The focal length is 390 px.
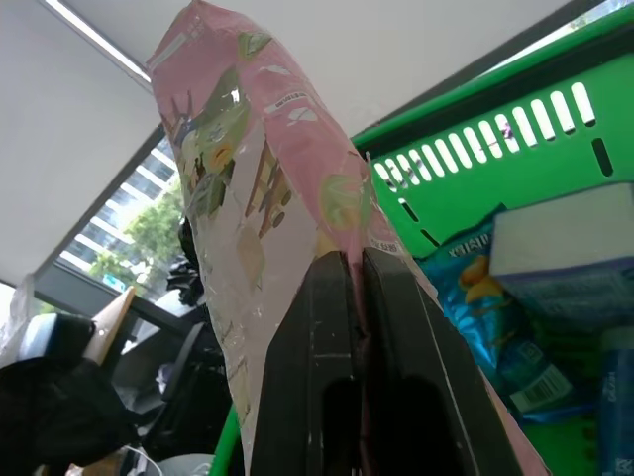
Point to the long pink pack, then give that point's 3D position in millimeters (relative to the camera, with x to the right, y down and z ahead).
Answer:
[260,208], at (-20, -11, 134)

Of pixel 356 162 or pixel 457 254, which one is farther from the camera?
pixel 457 254

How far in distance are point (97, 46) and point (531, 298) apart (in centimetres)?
109.1

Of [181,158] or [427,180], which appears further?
[427,180]

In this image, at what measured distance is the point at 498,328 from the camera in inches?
8.92

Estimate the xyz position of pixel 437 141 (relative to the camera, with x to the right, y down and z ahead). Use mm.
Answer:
(86, -70, 278)

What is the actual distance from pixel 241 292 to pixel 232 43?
0.12 metres

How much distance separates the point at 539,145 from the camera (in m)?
0.26

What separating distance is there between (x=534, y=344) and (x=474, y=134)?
0.14 m

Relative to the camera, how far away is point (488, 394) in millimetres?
62

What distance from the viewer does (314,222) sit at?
11.0cm

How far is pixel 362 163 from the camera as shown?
128mm

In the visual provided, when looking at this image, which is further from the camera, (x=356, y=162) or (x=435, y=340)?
(x=356, y=162)

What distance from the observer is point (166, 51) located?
20.2cm

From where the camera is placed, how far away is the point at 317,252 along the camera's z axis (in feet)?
0.34

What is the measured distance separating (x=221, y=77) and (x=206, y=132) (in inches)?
1.07

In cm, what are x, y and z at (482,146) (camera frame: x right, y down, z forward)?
(11.5, -6.5, 26.9)

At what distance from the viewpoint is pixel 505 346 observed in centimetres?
22.3
